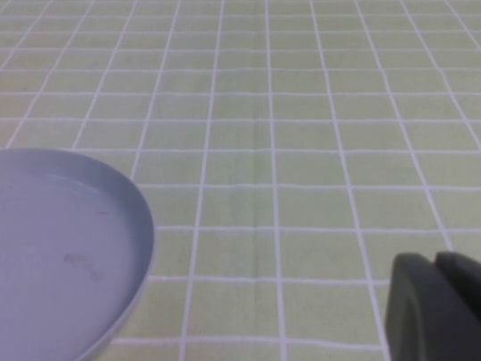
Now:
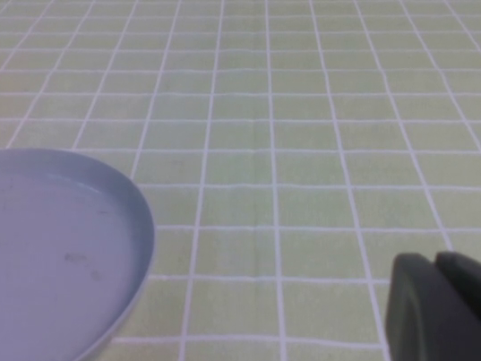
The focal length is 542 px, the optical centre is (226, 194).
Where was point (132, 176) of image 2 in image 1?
[131, 177]
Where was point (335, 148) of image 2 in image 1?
[335, 148]
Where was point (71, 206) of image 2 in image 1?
[70, 206]
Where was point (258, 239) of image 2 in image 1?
[258, 240]
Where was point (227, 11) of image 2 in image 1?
[227, 10]
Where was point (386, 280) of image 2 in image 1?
[386, 281]
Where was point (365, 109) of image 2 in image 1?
[365, 109]
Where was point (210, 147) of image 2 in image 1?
[210, 147]
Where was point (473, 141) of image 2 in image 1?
[473, 141]
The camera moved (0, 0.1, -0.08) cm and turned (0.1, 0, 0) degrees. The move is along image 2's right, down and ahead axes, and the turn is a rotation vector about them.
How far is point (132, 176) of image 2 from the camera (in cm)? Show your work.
Same point in image 1: (131, 177)
Lens distortion: small
Corrected for the turn = (131, 177) rotated by (-0.1, 0, 0) degrees = (131, 178)
Shift in y = 178 - 176 = 2 px, too small to triangulate
Depth ≈ 37.7 cm
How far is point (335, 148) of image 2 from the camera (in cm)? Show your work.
Same point in image 1: (335, 148)
Lens distortion: small
Corrected for the turn = (335, 148) rotated by (-0.1, 0, 0) degrees = (335, 149)
Shift in y = 149 - 148 = 1 px, too small to triangulate
Depth ≈ 40.1 cm
